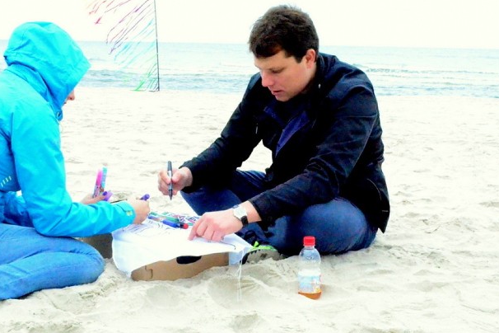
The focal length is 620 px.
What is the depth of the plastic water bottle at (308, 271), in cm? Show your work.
Edges: (308, 236), (310, 298)
Actual size: about 27.9 cm
Apparent size = sqrt((310 - 308)^2 + (298 - 236)^2) = 62 px
Distance from the camera = focal length * actual size / apparent size = 620 * 27.9 / 62 = 279.0 cm
